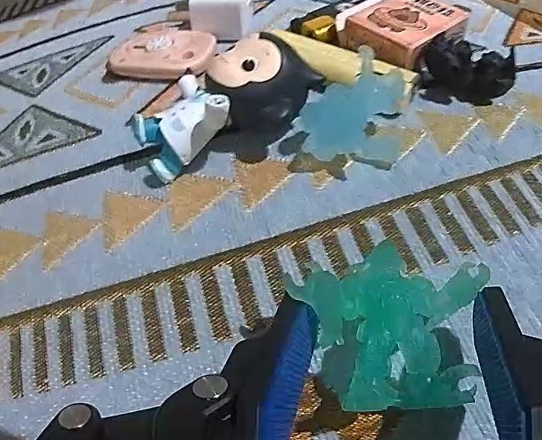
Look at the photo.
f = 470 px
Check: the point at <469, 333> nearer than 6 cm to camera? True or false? false
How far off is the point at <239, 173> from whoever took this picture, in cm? 18
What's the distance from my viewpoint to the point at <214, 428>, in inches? 3
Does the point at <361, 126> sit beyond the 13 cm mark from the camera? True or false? true
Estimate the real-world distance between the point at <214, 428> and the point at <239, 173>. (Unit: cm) 11
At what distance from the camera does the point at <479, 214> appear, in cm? 15
